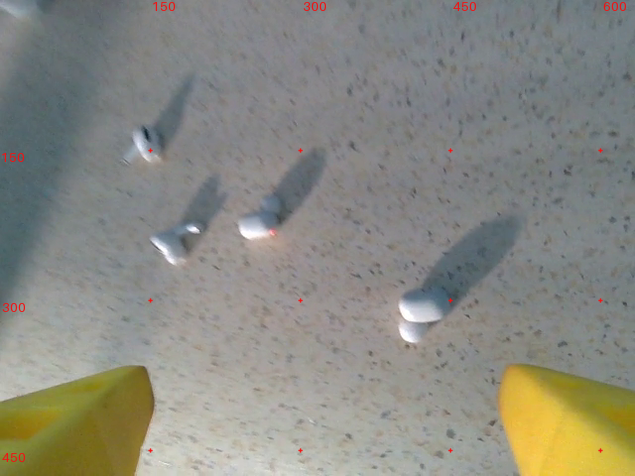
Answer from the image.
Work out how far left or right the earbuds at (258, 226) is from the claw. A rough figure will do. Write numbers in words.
three centimetres to the left

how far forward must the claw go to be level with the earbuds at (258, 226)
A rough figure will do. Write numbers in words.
twelve centimetres

